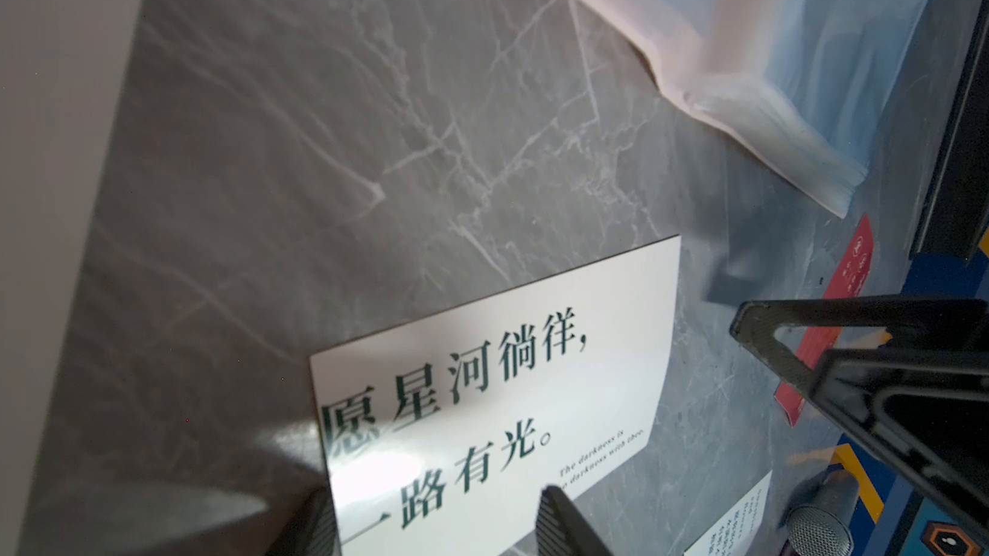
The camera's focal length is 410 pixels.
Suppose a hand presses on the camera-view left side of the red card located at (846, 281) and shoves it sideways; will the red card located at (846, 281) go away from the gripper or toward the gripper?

away from the gripper

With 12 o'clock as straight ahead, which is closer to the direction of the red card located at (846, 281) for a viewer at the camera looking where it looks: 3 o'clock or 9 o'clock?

3 o'clock

